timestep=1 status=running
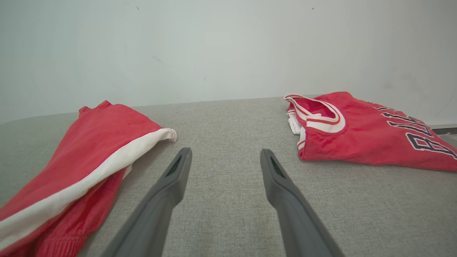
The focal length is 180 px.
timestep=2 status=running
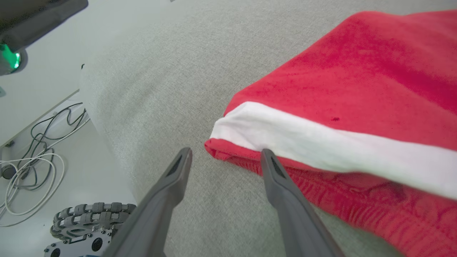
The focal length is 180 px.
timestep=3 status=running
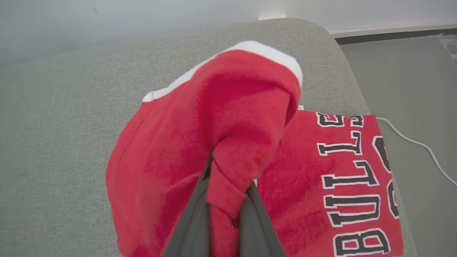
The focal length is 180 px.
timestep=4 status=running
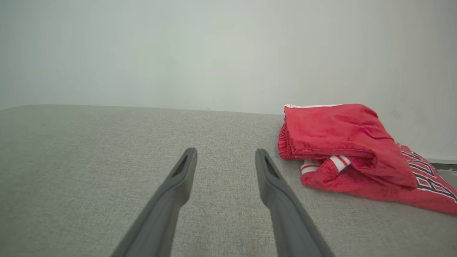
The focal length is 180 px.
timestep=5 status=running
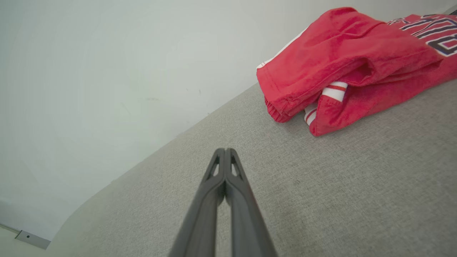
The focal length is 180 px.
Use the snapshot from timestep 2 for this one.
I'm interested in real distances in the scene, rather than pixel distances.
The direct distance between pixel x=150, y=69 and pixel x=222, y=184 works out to 178 millimeters.
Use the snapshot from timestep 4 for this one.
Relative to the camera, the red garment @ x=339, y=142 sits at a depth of 207 millimeters.
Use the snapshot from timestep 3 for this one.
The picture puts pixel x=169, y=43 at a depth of 264 millimeters.
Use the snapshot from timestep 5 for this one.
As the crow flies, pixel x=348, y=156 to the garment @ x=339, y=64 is 85 millimeters.
